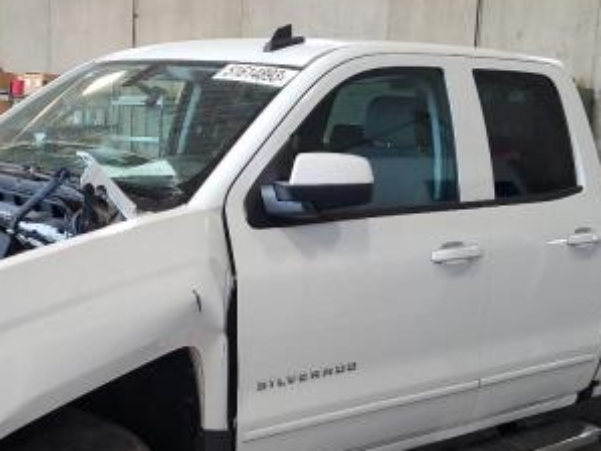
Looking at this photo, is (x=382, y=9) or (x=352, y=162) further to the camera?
(x=382, y=9)

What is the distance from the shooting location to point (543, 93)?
13.5ft

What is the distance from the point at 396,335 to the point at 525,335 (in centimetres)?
73

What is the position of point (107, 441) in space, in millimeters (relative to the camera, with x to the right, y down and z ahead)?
(-510, 572, 2611)

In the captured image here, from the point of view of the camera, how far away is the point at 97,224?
276 centimetres

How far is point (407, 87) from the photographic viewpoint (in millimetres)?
3559

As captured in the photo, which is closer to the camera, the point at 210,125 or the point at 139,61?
the point at 210,125

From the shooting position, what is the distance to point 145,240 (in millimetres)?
2670

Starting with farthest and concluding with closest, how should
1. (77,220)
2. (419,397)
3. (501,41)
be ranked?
(501,41)
(419,397)
(77,220)

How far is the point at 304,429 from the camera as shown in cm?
307

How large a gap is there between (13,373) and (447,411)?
1763mm

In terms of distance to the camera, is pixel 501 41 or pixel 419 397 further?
pixel 501 41

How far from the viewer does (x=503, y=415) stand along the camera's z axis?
3.88 metres

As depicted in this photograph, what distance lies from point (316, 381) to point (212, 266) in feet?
1.80

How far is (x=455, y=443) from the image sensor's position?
3.95 m

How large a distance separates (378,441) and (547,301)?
0.93 m

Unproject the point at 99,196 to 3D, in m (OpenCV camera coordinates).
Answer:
(-0.56, -0.08, 2.80)

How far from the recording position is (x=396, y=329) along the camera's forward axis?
3.29 m

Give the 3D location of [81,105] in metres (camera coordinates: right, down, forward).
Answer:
(-0.84, -0.46, 3.86)

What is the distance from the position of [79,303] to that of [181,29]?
11893 mm

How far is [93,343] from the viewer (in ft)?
8.11

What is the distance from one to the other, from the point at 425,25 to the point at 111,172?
26.7 ft

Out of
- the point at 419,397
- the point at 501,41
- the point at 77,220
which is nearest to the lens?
the point at 77,220
